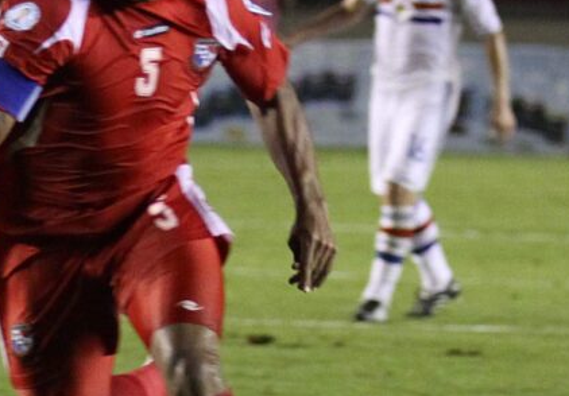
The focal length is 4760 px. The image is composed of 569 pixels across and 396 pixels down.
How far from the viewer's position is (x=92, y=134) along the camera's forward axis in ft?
40.1

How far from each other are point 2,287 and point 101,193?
56 centimetres

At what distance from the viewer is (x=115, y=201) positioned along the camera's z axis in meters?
12.4

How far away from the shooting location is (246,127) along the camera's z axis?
48461 millimetres

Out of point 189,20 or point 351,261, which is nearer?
point 189,20

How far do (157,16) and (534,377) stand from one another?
9.42 meters

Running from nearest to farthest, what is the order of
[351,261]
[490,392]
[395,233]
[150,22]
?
[150,22], [490,392], [395,233], [351,261]

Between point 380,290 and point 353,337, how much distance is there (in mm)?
1019

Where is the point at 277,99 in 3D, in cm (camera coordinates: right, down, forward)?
(-2, -26, 1261)

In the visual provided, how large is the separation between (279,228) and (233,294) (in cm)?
652

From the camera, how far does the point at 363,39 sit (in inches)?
2122

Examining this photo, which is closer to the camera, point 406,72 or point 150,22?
point 150,22

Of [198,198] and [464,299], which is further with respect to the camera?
[464,299]

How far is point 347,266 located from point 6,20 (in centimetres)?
1785

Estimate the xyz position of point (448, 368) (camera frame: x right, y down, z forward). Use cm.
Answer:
(75, 78, 2173)

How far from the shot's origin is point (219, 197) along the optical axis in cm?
3745

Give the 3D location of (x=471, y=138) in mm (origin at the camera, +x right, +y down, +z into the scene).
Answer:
(1862, -599, 47481)

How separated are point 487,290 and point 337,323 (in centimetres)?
296

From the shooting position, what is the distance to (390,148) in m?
24.9

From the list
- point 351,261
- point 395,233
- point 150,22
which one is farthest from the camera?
point 351,261

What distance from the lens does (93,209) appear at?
1237cm

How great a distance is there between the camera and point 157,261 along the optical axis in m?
12.0

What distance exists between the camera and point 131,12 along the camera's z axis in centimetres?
1193
